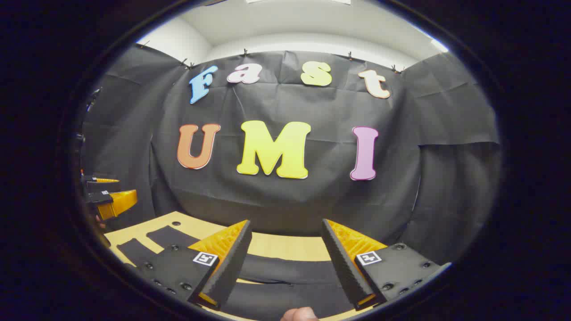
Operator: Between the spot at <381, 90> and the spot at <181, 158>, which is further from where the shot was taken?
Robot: The spot at <381, 90>
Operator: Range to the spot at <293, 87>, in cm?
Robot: 64.7 centimetres
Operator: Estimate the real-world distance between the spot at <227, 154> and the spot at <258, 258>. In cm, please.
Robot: 54.6 centimetres
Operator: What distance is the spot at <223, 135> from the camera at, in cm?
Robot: 64.9 centimetres
